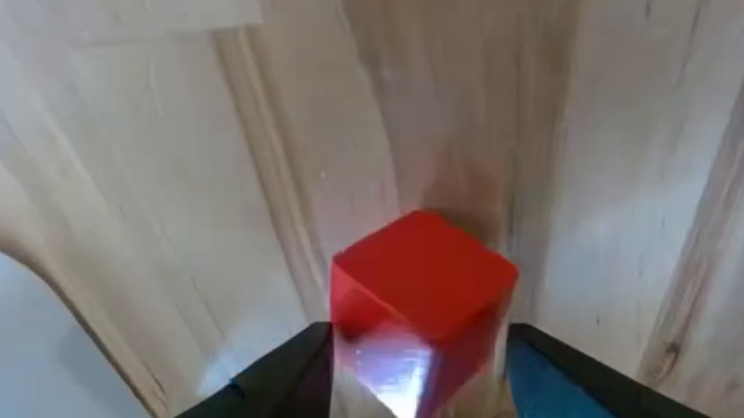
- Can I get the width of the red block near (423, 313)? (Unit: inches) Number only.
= 1.5
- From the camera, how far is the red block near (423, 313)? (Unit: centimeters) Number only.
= 9.1
